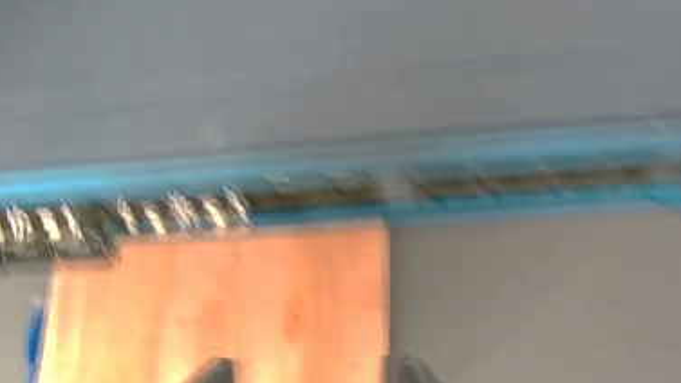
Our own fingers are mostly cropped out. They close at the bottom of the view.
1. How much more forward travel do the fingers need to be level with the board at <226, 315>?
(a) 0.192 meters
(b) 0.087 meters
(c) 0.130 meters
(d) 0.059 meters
(a)
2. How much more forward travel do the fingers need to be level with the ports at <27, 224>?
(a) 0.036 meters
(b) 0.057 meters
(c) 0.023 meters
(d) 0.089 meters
(a)
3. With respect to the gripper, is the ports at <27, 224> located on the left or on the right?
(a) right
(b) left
(b)
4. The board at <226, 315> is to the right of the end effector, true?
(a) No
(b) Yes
(a)
